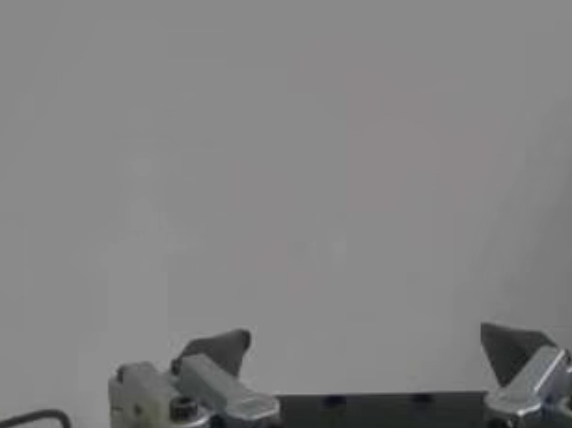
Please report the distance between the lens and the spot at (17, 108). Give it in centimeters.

57.5 centimeters

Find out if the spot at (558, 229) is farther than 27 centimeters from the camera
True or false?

true

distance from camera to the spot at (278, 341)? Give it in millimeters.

591 millimeters

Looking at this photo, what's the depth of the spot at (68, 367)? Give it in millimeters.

577 millimeters

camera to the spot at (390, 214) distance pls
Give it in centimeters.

60.3 centimeters

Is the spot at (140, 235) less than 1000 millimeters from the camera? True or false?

true

